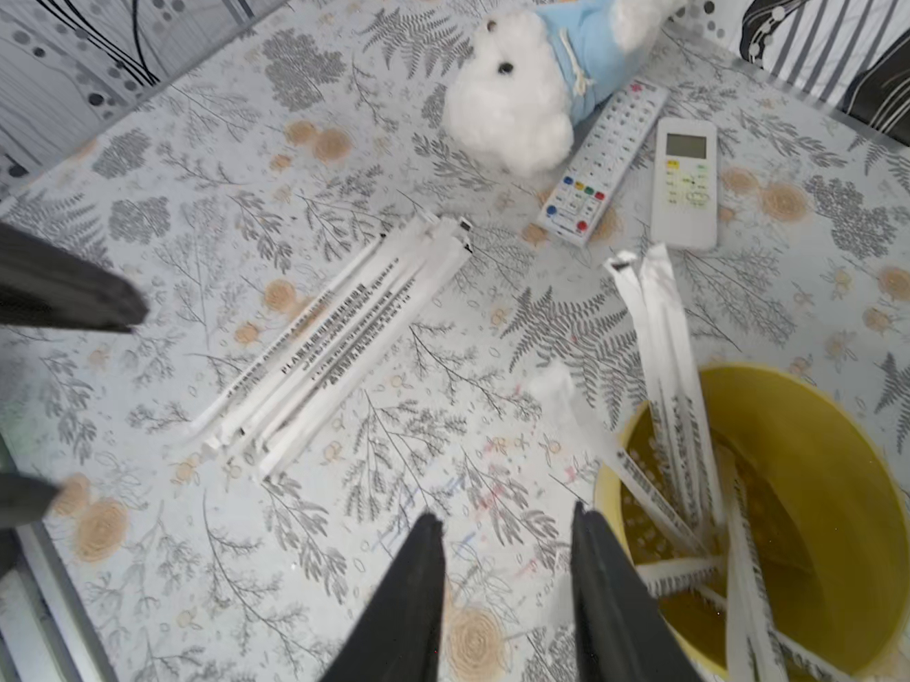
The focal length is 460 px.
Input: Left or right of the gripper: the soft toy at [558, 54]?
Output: The soft toy at [558, 54]? right.
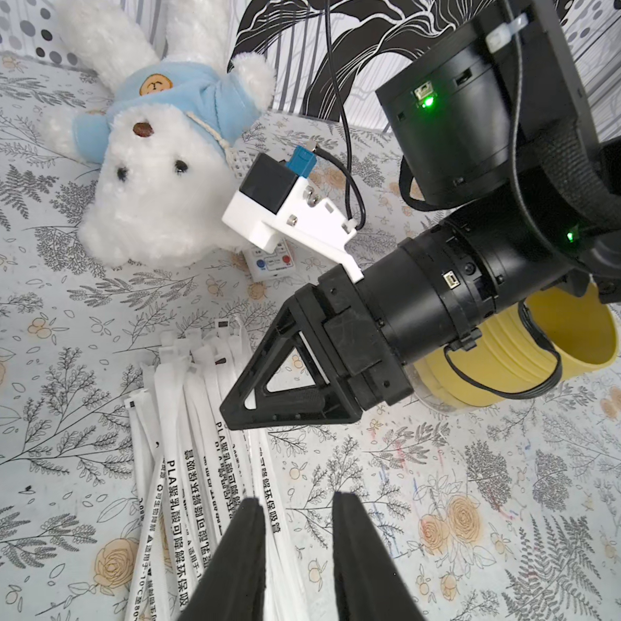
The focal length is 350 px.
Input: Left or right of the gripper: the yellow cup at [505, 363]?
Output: The yellow cup at [505, 363]? right.
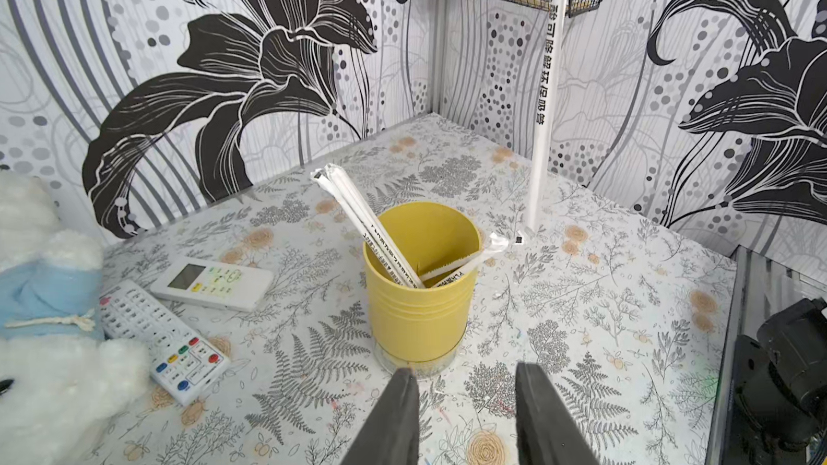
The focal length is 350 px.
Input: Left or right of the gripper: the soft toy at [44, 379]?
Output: The soft toy at [44, 379]? left.
